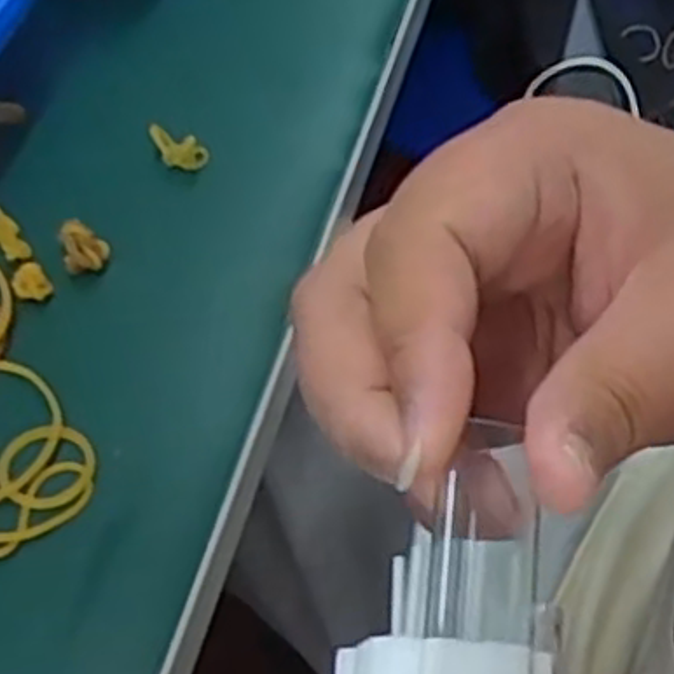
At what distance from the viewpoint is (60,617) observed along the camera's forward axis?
0.226m

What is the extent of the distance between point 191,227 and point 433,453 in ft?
0.450

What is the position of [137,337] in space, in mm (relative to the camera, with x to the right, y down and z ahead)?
(-51, 1, 271)

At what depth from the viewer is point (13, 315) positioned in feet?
0.888

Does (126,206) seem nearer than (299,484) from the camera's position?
Yes

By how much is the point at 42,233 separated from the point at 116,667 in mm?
120

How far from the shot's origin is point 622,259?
21.3 cm

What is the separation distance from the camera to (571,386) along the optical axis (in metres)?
0.192

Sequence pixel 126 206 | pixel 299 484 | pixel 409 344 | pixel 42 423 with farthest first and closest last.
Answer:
pixel 299 484
pixel 126 206
pixel 42 423
pixel 409 344

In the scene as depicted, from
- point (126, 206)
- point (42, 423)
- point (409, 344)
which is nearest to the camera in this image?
point (409, 344)

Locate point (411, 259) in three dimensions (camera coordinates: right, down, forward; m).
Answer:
(0.014, -0.014, 0.192)

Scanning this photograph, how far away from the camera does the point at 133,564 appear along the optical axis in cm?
23.3

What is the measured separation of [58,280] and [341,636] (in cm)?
20.6

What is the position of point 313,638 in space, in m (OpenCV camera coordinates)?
(-0.010, 0.126, 0.421)

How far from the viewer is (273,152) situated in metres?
0.313

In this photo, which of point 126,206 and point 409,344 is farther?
point 126,206

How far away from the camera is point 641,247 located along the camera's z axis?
21.2cm

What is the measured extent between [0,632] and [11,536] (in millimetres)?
21

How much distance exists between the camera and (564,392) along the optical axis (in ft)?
0.625

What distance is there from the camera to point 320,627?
42.0 centimetres

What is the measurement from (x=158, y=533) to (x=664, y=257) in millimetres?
127

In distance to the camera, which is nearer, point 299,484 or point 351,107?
point 351,107
